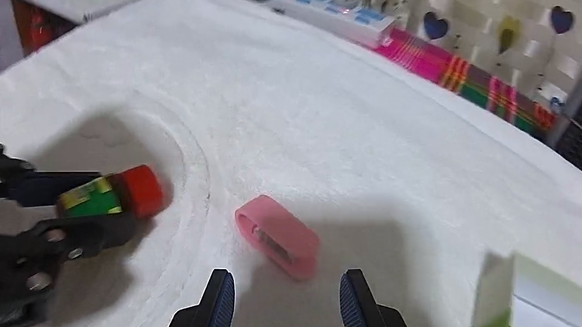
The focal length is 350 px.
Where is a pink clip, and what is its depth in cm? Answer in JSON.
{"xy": [278, 246], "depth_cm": 16.9}
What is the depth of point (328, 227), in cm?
19.4
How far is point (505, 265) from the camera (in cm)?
15.4
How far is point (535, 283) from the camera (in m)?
0.154
